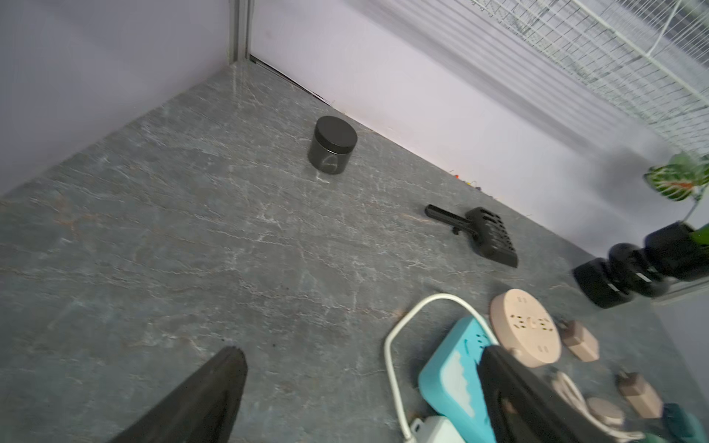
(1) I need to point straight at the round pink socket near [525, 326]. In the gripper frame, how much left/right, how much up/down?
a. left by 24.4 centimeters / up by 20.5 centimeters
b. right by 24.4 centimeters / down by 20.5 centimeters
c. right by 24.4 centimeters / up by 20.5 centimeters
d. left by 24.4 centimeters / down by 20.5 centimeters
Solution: b
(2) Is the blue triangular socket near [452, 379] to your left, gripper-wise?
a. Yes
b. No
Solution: b
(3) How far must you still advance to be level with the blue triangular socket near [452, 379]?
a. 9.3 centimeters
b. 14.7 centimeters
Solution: a
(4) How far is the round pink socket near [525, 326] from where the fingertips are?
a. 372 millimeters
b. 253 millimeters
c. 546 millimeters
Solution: a
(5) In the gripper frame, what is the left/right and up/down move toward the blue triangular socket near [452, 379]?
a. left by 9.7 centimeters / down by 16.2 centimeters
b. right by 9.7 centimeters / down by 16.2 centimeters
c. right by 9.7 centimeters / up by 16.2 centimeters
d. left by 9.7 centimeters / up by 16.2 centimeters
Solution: b
